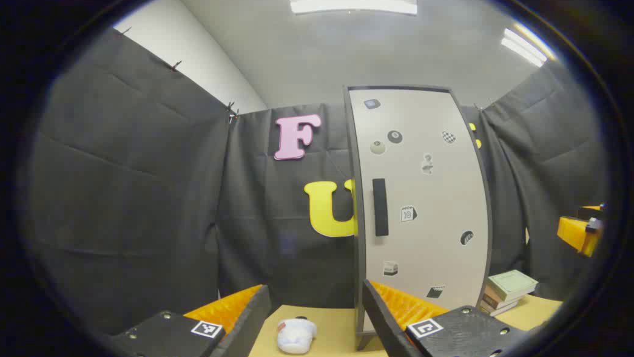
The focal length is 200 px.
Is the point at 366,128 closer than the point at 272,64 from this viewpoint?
Yes

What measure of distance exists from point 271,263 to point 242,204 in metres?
0.42

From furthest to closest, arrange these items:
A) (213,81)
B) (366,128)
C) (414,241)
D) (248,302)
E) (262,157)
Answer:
(213,81) > (262,157) > (366,128) > (414,241) > (248,302)

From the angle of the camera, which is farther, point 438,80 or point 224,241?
point 438,80

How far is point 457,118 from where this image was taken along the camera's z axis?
489mm

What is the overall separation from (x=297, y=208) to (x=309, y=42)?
2.03 m

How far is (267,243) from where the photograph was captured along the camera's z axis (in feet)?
3.28

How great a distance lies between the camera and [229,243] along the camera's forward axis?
1.00 metres

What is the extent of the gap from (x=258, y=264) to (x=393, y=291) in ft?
3.43

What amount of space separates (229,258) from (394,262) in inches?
37.33

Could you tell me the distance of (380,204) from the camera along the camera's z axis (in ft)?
1.44

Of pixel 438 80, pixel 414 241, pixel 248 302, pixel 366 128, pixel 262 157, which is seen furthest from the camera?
pixel 438 80

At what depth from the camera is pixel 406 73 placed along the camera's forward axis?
1.99 meters

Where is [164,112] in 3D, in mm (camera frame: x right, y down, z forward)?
(-770, -395, 703)

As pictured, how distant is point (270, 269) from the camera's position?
3.151 feet

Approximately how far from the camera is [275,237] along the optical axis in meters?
1.01

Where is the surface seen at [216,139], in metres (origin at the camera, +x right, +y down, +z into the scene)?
(-0.665, -0.305, 1.152)

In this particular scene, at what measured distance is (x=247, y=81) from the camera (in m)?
2.27

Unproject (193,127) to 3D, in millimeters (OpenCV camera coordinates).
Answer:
(-716, -348, 936)

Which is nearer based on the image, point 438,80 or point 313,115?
point 313,115

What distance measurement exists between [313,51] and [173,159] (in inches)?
78.89

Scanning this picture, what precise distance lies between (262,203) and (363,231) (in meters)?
0.75

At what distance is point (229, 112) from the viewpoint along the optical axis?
4.297 feet
